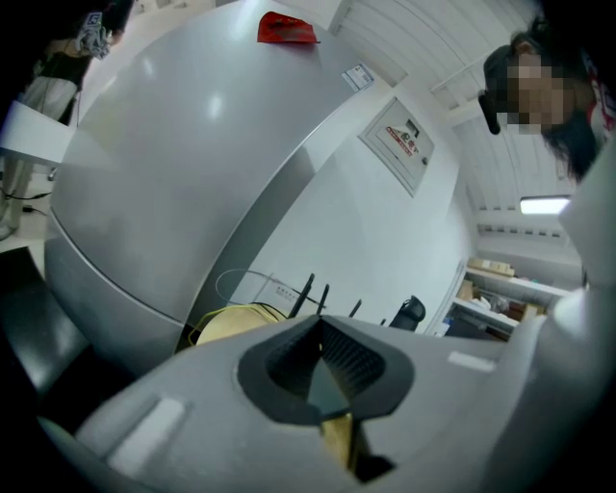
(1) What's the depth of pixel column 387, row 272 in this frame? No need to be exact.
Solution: Roughly 705 mm.
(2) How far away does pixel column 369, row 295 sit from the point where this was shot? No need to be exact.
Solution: Roughly 693 mm.
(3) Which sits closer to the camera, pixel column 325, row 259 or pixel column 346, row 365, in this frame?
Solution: Pixel column 346, row 365.
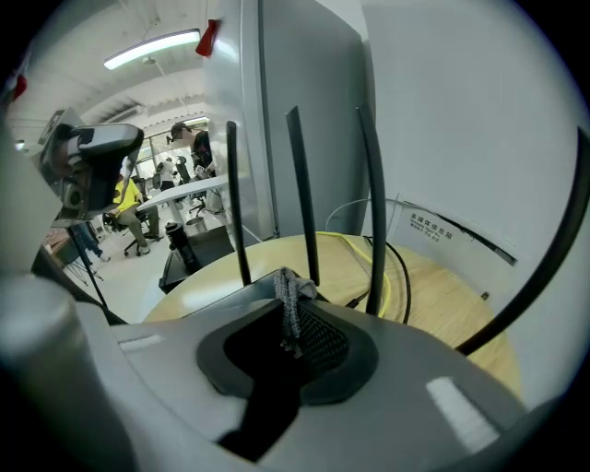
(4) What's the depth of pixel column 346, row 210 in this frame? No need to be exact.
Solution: Roughly 592 mm.
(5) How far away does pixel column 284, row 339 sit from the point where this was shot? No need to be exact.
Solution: Roughly 94 mm.
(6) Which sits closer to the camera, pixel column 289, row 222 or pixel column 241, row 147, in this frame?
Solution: Pixel column 241, row 147.
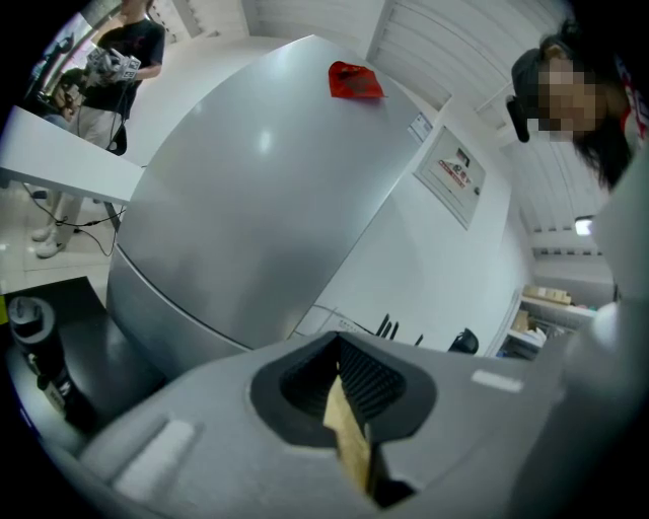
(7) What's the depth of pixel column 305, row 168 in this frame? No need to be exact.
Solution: Roughly 269 mm.
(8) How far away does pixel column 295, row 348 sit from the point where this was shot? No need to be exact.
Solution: Roughly 80 mm.
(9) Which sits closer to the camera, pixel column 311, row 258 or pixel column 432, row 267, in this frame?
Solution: Pixel column 311, row 258.
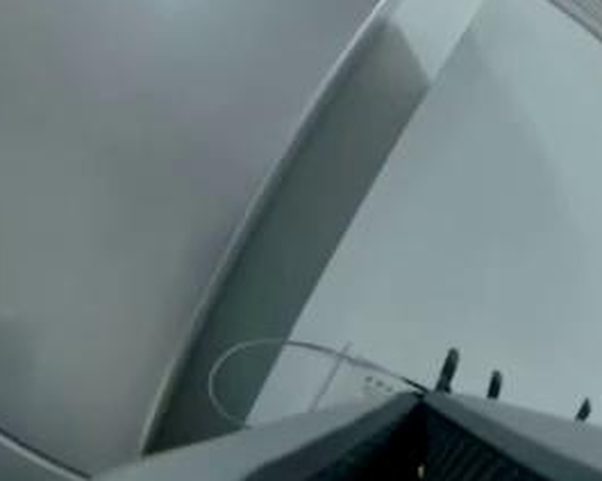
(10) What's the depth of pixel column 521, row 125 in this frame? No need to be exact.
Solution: Roughly 461 mm.
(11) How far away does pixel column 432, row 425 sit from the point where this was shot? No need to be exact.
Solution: Roughly 91 mm.
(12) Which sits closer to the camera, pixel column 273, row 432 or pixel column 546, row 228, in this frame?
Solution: Pixel column 273, row 432.
